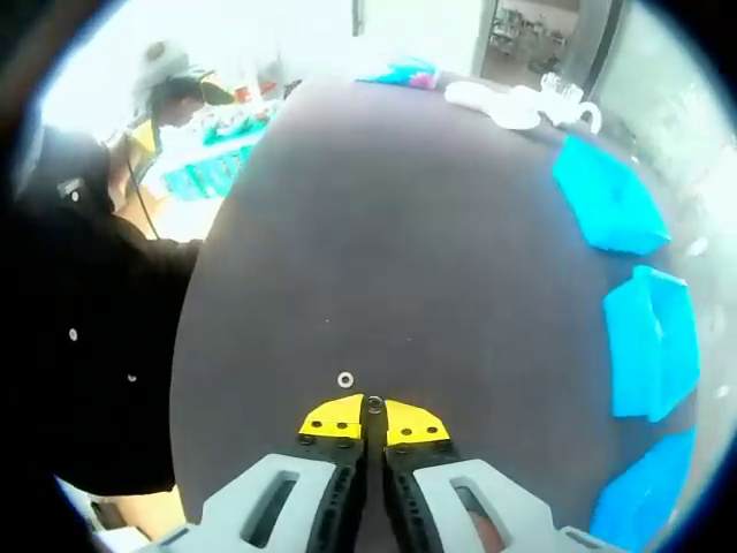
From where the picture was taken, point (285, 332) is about 140 mm away.
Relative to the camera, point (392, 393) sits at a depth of 127 mm.
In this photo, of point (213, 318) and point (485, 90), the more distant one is point (485, 90).
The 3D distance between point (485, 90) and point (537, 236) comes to 236 mm.
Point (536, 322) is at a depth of 144 mm.
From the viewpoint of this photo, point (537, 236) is 173 mm away.
